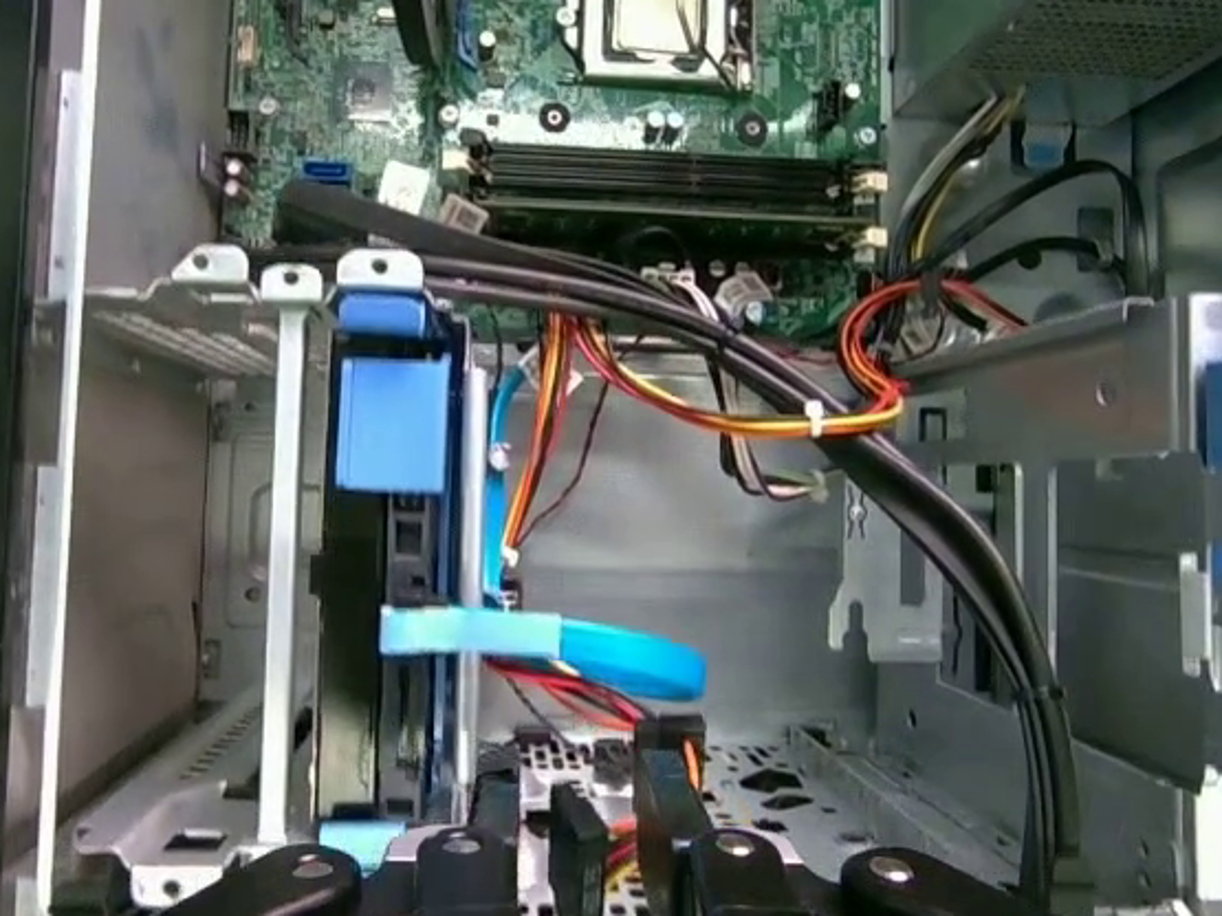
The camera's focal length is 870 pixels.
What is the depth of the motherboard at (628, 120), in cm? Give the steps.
Real size ≈ 24.4 cm
Edge pixels: (230, 120), (881, 120)
Apparent size = 881 - 230 = 651 px
Distance = focal length · real size / apparent size = 870 · 24.4 / 651 = 32.6 cm
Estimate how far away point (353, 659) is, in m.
0.177
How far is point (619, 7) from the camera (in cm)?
32.2
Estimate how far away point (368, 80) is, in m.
0.322
